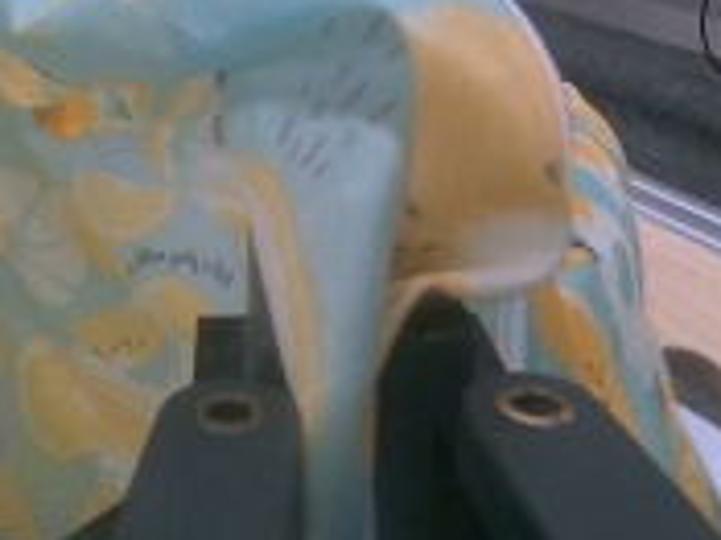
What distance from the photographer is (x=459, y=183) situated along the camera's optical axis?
0.299 ft

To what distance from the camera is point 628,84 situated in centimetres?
153.8

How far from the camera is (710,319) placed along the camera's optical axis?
463 mm

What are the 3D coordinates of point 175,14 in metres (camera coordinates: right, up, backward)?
(-0.021, 0.028, -0.096)

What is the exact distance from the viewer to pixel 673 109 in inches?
58.90

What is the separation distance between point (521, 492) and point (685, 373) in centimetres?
40.4

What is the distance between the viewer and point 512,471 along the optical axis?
0.07 metres

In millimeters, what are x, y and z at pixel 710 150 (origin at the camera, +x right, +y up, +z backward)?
(530, 186, -1440)

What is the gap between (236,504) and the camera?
0.06 m

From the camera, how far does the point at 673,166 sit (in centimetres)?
142.2

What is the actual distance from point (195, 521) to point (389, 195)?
0.04 metres

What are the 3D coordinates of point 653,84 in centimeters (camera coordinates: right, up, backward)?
(47.7, 30.9, -153.4)

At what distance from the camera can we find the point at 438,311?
0.09m

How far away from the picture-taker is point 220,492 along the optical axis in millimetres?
64

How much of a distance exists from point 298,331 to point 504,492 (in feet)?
0.09
